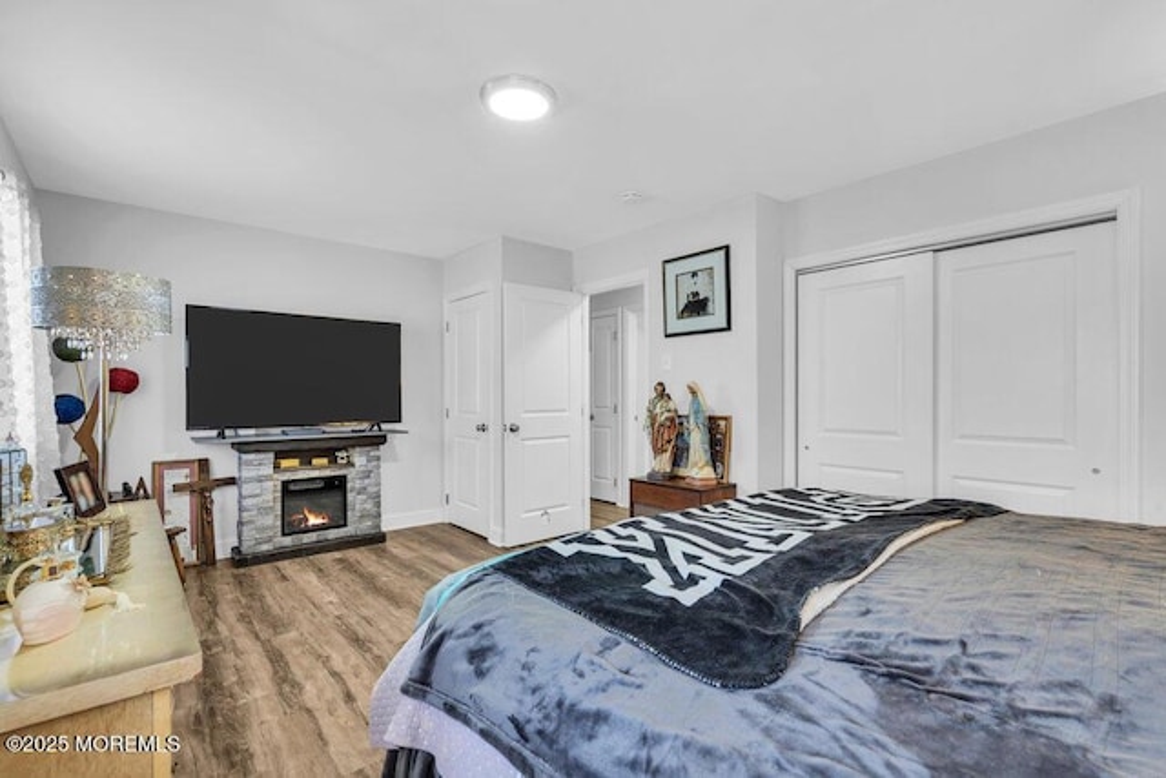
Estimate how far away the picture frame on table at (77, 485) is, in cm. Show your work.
Edge pixels: (72, 463), (92, 517)
Real size ≈ 22.3 cm
Size in the image = √((92 - 72)² + (517 - 463)²) = 58 px
Focal length ≈ 550 px
Distance = focal length · real size / size in the image = 550 · 22.3 / 58 = 211.5 cm
